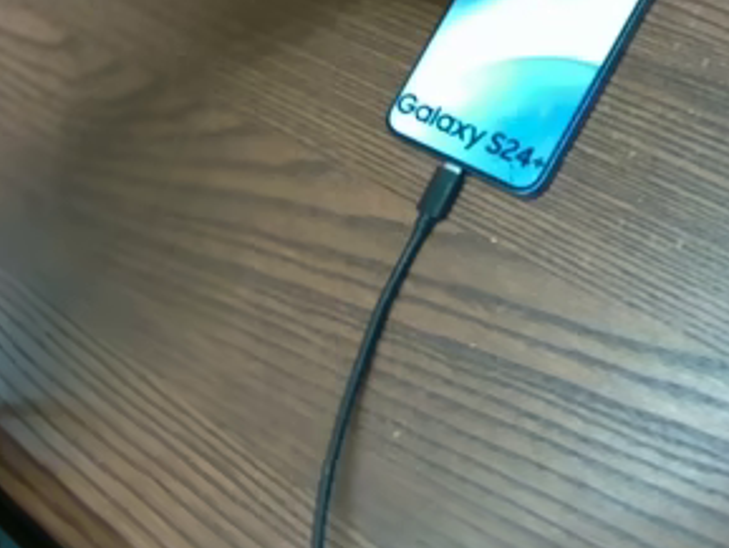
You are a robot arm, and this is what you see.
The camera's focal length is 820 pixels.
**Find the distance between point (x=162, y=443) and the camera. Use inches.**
14.1

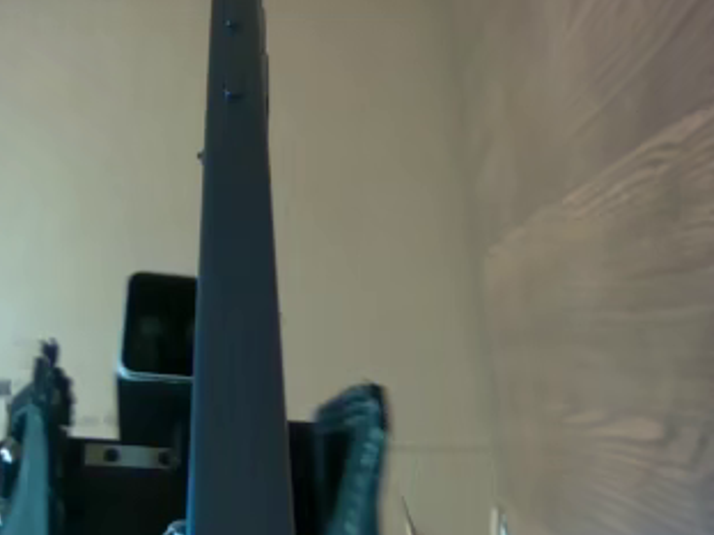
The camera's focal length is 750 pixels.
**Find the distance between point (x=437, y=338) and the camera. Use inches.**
36.4

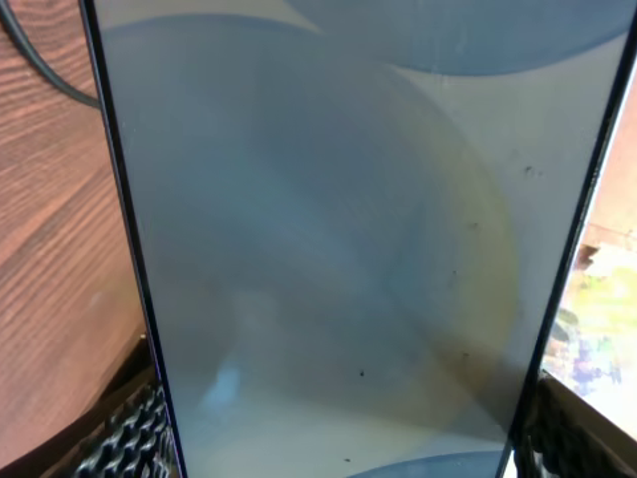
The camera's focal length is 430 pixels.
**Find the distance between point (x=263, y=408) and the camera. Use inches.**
3.8

